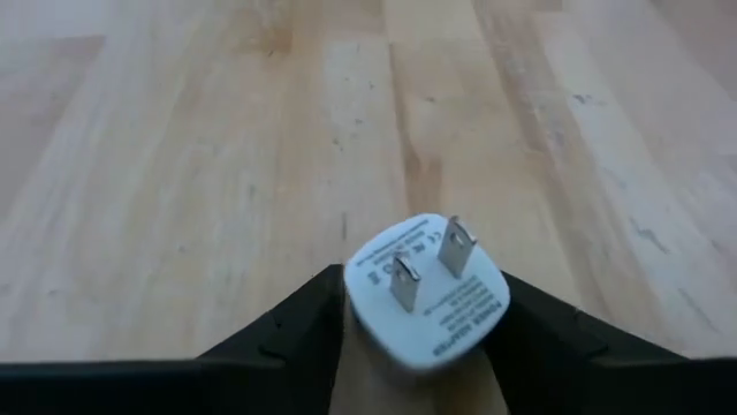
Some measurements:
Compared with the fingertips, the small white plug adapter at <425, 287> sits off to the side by 2 mm to the right.
